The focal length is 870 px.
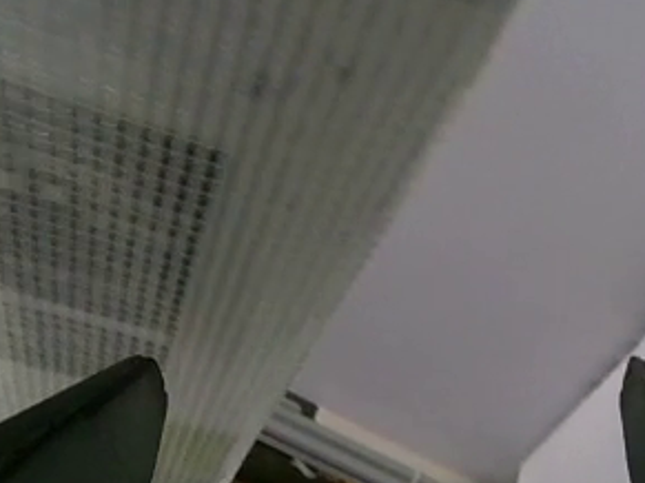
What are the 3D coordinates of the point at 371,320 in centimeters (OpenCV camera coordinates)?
(4.5, 7.1, 77.8)

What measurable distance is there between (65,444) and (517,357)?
2.199ft

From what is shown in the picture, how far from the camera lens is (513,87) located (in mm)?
594

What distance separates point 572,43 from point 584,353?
0.927ft

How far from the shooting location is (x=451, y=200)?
66.9 cm

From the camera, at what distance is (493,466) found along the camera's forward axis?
2.781ft

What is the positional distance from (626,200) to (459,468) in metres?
0.373

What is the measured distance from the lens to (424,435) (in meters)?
0.853

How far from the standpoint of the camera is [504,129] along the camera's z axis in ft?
2.018

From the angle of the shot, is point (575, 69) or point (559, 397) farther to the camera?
point (559, 397)

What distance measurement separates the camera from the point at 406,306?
2.467 feet

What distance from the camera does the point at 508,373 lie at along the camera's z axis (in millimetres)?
761

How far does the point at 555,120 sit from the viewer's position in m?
0.597

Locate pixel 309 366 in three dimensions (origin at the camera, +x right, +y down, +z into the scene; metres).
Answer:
(-0.011, 0.123, 0.853)

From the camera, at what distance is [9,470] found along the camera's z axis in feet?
0.323

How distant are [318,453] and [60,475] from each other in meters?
0.794

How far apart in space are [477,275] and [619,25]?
9.51 inches

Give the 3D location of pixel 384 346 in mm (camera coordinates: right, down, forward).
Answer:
(58, 97, 793)

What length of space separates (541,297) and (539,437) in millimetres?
174
